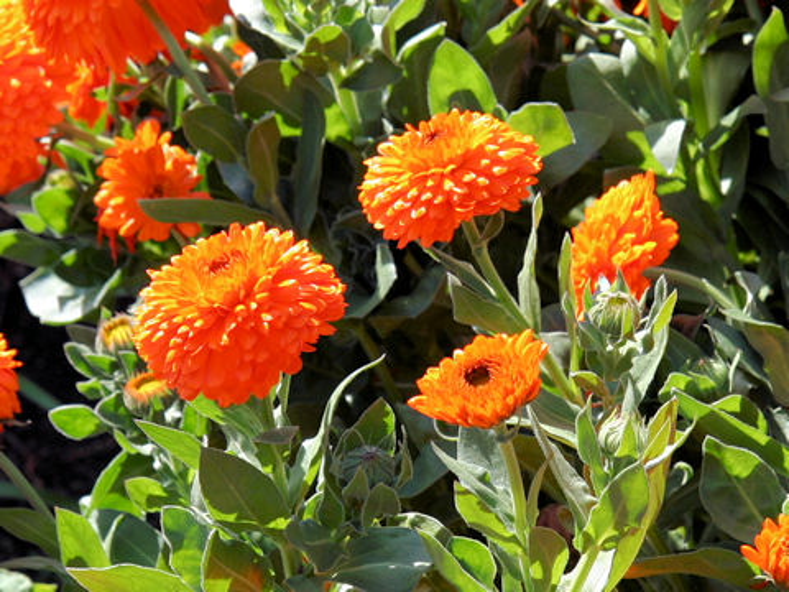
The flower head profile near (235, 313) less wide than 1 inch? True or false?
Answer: False.
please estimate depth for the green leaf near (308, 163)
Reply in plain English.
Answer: 30 inches, roughly.
